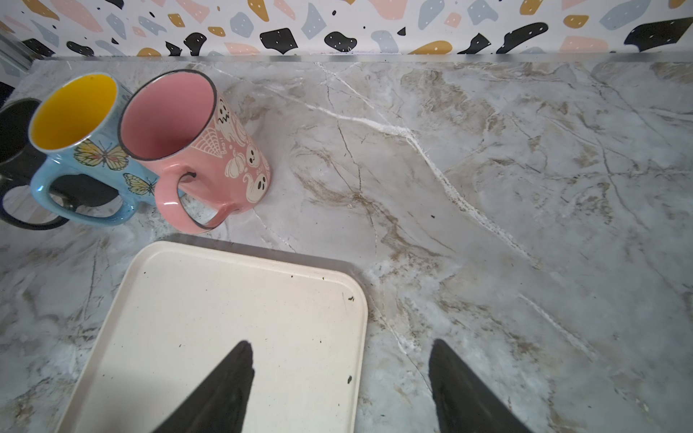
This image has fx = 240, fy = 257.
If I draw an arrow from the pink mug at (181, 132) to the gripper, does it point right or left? right
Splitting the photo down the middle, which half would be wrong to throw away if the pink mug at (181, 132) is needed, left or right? left
